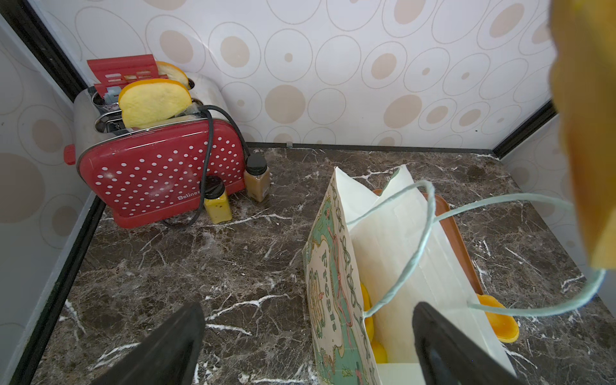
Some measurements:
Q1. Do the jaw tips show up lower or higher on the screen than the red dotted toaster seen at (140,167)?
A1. lower

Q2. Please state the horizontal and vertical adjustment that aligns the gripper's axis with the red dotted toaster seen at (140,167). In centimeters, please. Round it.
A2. 26 centimeters to the left / 3 centimeters down

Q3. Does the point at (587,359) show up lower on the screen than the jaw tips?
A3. yes

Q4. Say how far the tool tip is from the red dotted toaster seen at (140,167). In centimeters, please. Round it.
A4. 37 centimeters

